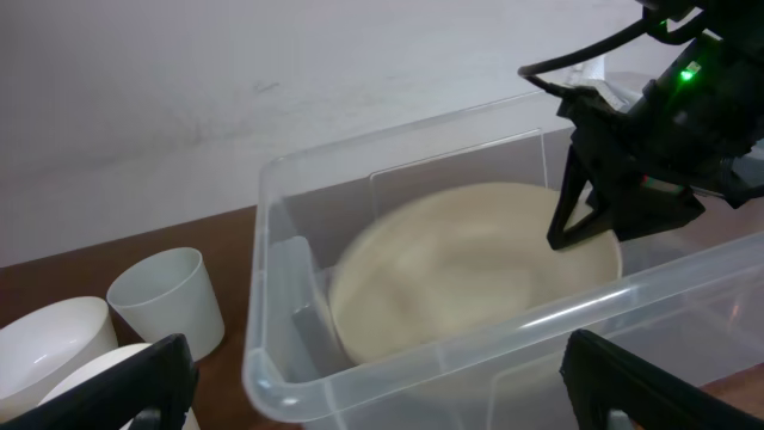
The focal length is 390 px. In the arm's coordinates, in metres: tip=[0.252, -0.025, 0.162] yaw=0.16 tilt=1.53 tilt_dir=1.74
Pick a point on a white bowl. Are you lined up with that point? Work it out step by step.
White bowl: at (51, 341)
Going straight down, the gripper lands: below the picture
Error right in the picture ≈ -0.349 m
Error up in the picture ≈ 0.195 m
Picture right, in the arm's axes = (cos(yaw), sin(yaw)) = (cos(0.16), sin(0.16)) = (0.987, 0.159)
Picture up, in the arm's axes = (-sin(yaw), cos(yaw)) = (-0.159, 0.987)
Move = error right × picture right + error up × picture up = -0.349 × (0.987, 0.159) + 0.195 × (-0.159, 0.987) = (-0.375, 0.137) m
Target = tip + move = (0.252, -0.025) + (-0.375, 0.137) = (-0.123, 0.112) m
Distance to move = √((-0.375)² + 0.137²) = 0.399 m
Lined up (within 0.02 m)? 0.399 ≥ 0.02, so no
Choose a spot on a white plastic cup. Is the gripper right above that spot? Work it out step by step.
White plastic cup: at (152, 311)
Going straight down, the gripper lands: below the picture
Error right in the picture ≈ -0.197 m
Error up in the picture ≈ 0.154 m
Picture right, in the arm's axes = (cos(yaw), sin(yaw)) = (cos(0.16), sin(0.16)) = (0.987, 0.159)
Picture up, in the arm's axes = (-sin(yaw), cos(yaw)) = (-0.159, 0.987)
Move = error right × picture right + error up × picture up = -0.197 × (0.987, 0.159) + 0.154 × (-0.159, 0.987) = (-0.219, 0.121) m
Target = tip + move = (0.252, -0.025) + (-0.219, 0.121) = (0.033, 0.096) m
Distance to move = √((-0.219)² + 0.121²) = 0.250 m
Lined up (within 0.02 m)? 0.250 ≥ 0.02, so no
